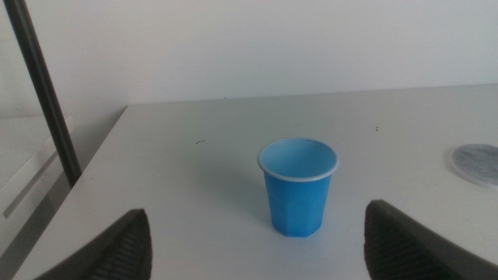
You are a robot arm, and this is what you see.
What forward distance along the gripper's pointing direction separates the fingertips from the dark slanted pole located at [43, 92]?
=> 29.9 centimetres
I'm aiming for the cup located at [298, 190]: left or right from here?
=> right
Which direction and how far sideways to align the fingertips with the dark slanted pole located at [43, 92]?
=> 24.0 centimetres to the left
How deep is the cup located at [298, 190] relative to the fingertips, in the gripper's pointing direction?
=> 16.5 centimetres
